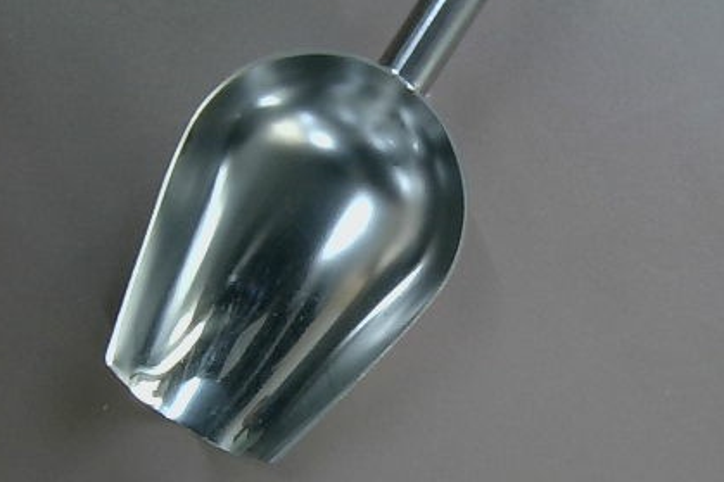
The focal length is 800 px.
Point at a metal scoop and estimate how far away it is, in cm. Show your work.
Pixel: (303, 237)
Opposite edges: (188, 125), (461, 220)
Size in the image = √((461 − 188)² + (220 − 125)²) = 289 px
True size ≈ 9.3 cm
Depth = focal length × true size / size in the image = 800 × 9.3 / 289 = 25.7 cm
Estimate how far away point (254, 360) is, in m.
0.28
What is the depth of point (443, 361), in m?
0.31
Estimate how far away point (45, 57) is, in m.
0.28
